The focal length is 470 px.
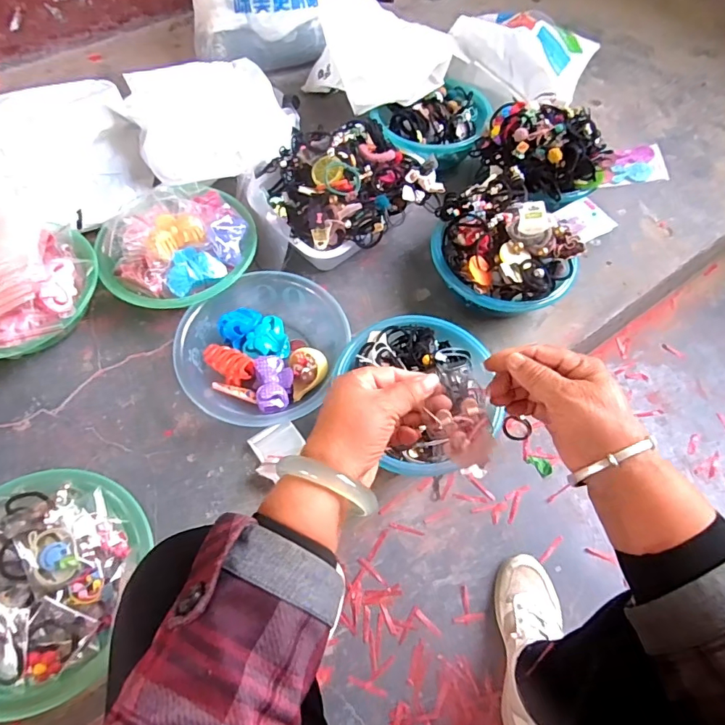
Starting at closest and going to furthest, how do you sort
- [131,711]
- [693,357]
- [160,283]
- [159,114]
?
[131,711]
[160,283]
[159,114]
[693,357]

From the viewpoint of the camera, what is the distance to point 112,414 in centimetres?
67.0

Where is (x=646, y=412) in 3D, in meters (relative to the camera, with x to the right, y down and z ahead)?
(0.549, 0.096, 0.908)

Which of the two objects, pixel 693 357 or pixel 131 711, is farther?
pixel 693 357

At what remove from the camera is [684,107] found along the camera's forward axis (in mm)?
1065

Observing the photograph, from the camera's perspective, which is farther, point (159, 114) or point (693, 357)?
point (693, 357)

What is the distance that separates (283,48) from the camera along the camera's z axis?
99.7cm

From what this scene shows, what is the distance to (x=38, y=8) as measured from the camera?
3.221 ft

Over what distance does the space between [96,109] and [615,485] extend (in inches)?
38.89

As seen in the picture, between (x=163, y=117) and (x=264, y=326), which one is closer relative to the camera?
(x=264, y=326)

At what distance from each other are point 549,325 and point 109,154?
836mm

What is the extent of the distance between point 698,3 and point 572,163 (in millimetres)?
983

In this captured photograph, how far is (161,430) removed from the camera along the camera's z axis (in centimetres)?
66.7

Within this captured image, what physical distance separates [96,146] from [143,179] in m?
0.09

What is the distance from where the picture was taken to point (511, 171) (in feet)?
2.56

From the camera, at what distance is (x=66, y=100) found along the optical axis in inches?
32.97

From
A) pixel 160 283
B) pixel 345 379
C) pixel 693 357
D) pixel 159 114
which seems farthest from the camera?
pixel 693 357

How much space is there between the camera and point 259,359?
2.208ft

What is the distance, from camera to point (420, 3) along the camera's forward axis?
4.069 ft

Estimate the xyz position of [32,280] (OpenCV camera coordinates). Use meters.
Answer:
(-0.426, -0.106, 0.606)

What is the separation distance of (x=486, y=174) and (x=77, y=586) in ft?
2.73

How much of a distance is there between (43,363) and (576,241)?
2.684 feet

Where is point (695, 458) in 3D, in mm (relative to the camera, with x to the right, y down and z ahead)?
(617, 178, 871)
